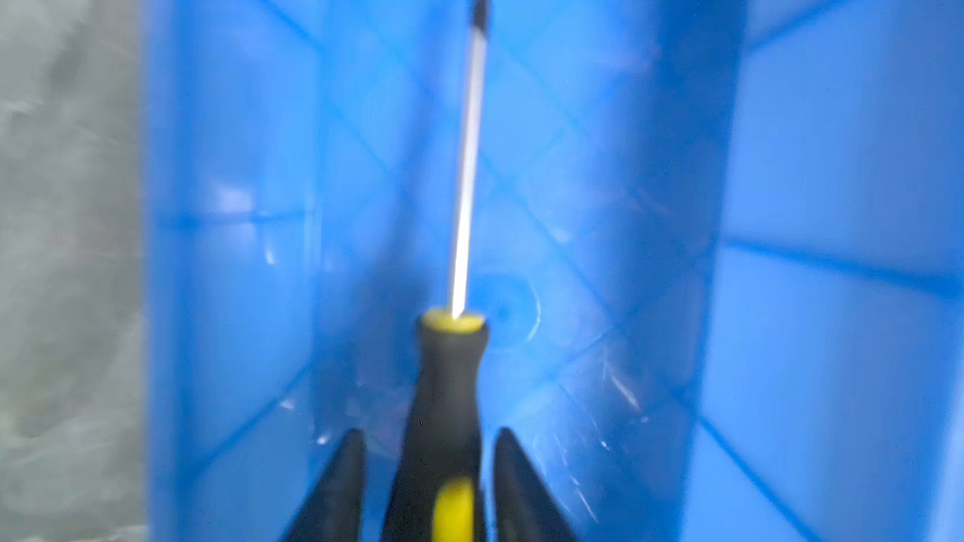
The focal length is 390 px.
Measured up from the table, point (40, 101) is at 0 mm.
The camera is 121 mm above the table.
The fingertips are 33 mm off the table.
